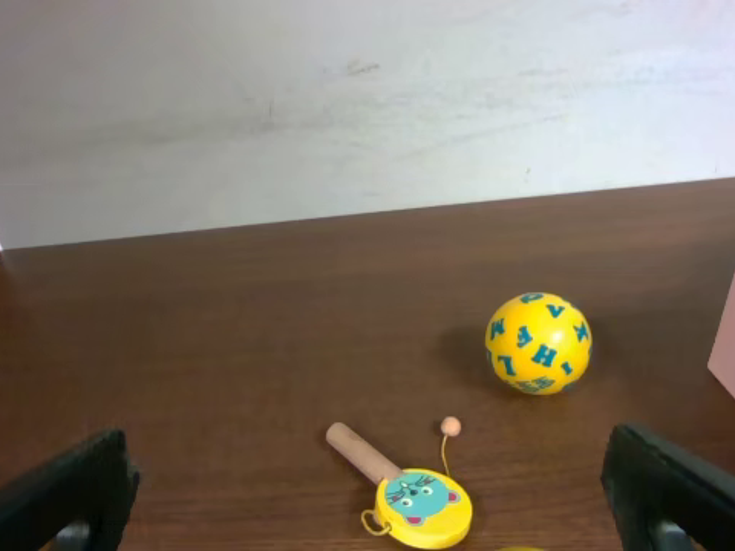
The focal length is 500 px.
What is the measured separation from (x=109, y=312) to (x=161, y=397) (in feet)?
0.532

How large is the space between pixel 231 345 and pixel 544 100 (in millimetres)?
419

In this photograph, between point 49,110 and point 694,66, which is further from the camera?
point 49,110

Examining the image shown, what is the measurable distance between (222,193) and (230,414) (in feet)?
1.103

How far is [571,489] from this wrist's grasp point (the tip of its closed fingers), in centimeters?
22.2

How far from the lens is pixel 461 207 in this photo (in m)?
0.604

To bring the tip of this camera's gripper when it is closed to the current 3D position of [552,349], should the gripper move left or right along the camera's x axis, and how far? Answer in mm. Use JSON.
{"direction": "right", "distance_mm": 110}

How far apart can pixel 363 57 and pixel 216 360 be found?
34.7cm

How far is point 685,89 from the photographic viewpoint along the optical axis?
0.535 m

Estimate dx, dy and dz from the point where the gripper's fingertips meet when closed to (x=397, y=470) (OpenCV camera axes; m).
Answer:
(0.016, 0.074, 0.180)

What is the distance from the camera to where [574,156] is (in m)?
0.575

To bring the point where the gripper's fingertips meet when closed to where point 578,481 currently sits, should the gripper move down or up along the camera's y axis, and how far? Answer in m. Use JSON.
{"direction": "down", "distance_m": 0.080}

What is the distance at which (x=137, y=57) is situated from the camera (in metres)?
0.537

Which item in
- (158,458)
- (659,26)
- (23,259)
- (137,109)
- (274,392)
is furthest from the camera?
(23,259)

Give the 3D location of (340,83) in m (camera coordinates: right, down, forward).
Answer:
(-0.029, -0.210, 0.543)

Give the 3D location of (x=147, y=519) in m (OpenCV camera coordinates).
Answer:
(-0.126, 0.140, 0.284)

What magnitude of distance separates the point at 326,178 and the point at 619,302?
34.8 centimetres

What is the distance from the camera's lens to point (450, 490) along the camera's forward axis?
263 mm

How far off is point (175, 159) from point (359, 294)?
29.8cm

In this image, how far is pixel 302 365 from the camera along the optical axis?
1.270 ft

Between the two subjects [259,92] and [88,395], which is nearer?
[88,395]

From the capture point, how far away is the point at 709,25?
0.504 metres

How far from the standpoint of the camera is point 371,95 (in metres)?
0.548

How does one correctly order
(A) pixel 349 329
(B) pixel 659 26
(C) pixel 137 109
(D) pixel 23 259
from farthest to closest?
(D) pixel 23 259, (C) pixel 137 109, (B) pixel 659 26, (A) pixel 349 329

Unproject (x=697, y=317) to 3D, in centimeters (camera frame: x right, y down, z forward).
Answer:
(25.4, 3.2, 37.5)

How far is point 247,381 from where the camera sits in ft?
1.237
